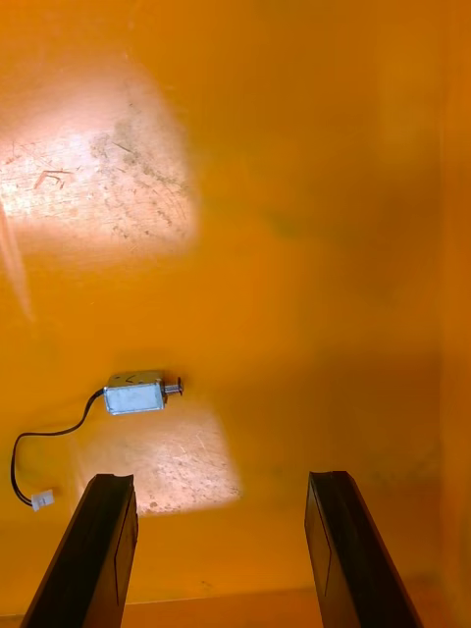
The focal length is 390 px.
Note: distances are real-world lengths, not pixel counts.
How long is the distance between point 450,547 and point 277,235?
0.511ft

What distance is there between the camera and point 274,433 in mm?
155

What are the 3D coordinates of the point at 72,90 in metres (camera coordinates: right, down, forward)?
(-0.049, -0.068, 0.122)

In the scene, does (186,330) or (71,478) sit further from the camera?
(71,478)

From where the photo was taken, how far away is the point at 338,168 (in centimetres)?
12.7

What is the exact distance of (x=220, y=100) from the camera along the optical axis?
0.122 metres

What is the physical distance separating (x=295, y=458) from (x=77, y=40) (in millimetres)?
168

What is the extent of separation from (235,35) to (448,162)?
7.9 centimetres

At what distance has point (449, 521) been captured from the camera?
0.163 m

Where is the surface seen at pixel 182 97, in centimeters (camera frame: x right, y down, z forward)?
(-1.4, -6.6, 12.2)

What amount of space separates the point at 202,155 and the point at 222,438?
0.107 meters

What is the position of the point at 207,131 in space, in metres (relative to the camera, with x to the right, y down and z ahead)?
(-0.006, -0.056, 0.124)

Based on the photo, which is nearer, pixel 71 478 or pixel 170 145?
pixel 170 145

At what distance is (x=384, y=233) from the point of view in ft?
0.434

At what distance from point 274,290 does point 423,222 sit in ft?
0.183

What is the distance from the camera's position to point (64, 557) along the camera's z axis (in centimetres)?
7.4

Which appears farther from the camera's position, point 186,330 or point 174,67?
point 186,330

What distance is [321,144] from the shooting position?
0.125 m

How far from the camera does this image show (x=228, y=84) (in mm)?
120

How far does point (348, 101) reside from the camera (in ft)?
0.397

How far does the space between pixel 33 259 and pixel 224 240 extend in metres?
0.068
